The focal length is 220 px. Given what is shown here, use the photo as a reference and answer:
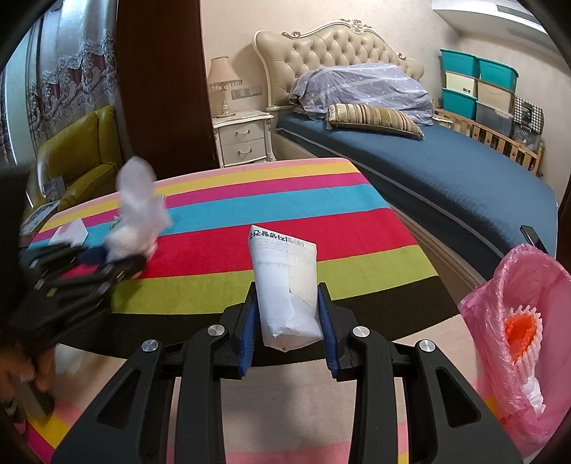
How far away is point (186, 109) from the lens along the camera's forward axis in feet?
1.754

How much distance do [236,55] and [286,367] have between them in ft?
6.459

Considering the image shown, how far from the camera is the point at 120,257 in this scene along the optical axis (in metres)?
0.148

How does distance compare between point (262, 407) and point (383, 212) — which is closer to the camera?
point (262, 407)

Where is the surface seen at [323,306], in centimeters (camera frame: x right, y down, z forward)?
(1.7, 3.3, 9.7)

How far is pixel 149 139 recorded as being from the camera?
0.537 meters

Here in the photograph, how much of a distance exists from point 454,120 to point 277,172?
129.37 inches

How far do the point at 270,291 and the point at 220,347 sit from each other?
0.116 ft

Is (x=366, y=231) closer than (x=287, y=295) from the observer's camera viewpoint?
No

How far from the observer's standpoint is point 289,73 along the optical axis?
1444 millimetres

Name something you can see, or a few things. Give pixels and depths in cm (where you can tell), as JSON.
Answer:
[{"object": "pink trash bag", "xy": [518, 321]}, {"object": "white nightstand", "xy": [243, 139], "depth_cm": 142.1}, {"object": "yellow armchair", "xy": [79, 150]}, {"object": "folded white paper packet", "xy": [286, 278], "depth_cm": 10.3}, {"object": "blue cover", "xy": [446, 178], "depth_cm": 61.9}]

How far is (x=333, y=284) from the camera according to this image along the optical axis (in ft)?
0.577

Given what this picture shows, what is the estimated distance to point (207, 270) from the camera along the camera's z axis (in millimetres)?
194

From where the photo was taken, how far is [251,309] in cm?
9.3

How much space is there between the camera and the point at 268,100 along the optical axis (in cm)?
160.0

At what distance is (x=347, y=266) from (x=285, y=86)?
5.954 ft

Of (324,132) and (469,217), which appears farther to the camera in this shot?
(324,132)

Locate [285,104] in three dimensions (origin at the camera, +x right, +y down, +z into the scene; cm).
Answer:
(-1.8, -109.8, 161.1)
